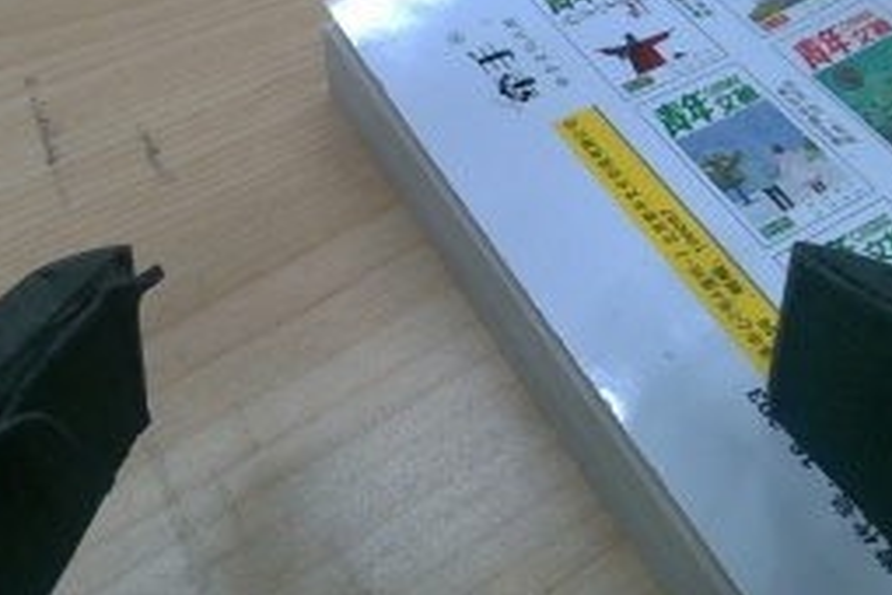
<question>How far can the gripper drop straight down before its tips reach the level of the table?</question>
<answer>29 mm</answer>
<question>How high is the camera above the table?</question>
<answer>131 mm</answer>
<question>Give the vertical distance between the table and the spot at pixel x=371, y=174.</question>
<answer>0 mm</answer>
